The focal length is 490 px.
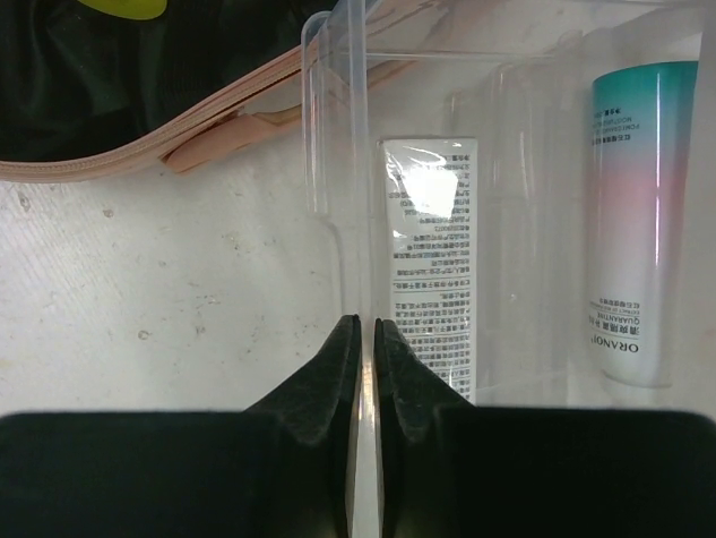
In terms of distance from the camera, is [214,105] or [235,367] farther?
[235,367]

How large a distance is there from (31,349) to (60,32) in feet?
0.599

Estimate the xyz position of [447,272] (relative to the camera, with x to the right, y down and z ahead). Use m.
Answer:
(0.031, 0.001, 0.166)

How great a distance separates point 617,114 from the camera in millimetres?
193

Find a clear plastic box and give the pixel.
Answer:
(337, 134)

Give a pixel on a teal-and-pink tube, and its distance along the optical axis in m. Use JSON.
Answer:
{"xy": [636, 224], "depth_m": 0.193}

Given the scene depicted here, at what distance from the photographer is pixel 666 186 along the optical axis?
0.602 feet

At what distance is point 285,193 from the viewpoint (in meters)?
0.328

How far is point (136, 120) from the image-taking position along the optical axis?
271mm

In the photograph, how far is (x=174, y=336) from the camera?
32.1 cm

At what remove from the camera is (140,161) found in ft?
0.683

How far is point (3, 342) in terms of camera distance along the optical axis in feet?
0.976

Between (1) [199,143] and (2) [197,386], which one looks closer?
(1) [199,143]

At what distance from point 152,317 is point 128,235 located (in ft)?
0.176

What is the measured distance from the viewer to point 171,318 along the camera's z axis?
31.9 cm

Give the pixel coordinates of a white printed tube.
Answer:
(432, 270)

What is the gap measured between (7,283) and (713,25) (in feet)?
1.194

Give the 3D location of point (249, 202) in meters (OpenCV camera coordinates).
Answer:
(-0.070, -0.043, 0.323)

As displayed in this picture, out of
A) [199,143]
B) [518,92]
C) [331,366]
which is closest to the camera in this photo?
[331,366]

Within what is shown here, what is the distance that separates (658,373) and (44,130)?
0.320 m
